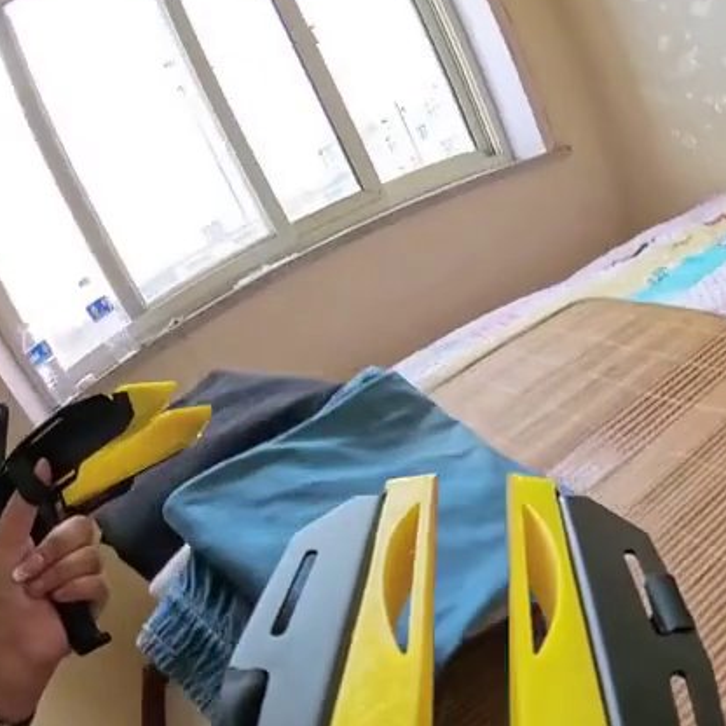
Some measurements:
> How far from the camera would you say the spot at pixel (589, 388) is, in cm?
62.2 cm.
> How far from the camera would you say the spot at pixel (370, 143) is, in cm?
159.7 cm.
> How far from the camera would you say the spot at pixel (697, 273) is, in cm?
80.0 cm.
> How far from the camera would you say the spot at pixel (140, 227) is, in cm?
142.3 cm.
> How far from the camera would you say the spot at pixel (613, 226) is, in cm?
154.5 cm.
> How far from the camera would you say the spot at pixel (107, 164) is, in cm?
138.6 cm.
